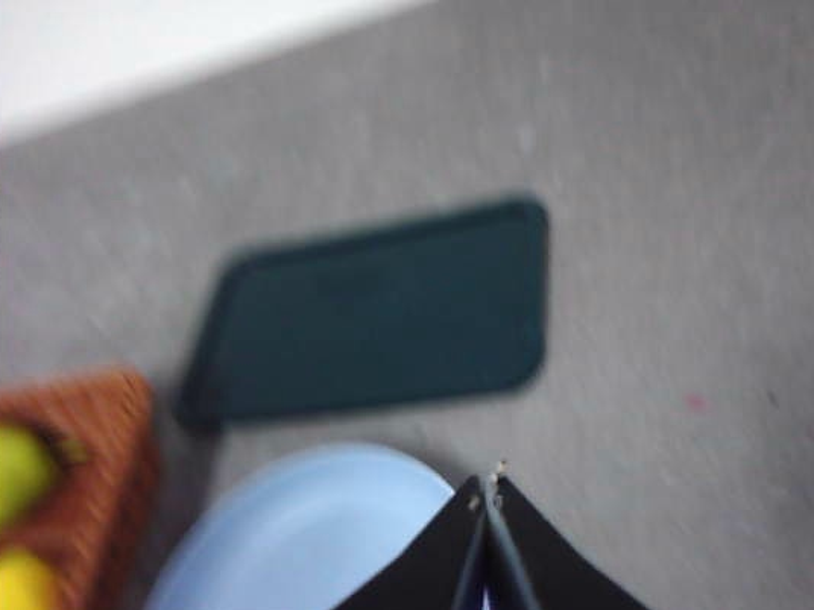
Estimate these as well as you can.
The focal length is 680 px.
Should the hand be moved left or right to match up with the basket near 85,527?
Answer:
left
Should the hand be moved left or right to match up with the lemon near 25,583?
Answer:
left
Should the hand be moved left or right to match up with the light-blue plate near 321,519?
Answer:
left
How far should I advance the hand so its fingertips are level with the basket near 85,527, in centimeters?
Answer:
21.0
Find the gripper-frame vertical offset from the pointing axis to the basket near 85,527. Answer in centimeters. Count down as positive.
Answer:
14.6
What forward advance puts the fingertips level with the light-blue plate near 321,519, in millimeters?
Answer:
239
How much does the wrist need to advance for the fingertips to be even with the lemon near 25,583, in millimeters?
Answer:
218
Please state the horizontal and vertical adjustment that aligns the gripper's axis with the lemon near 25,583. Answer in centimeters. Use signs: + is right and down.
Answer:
[-26.6, 18.9]
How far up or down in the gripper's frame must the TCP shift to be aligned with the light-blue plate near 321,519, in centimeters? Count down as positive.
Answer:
16.1
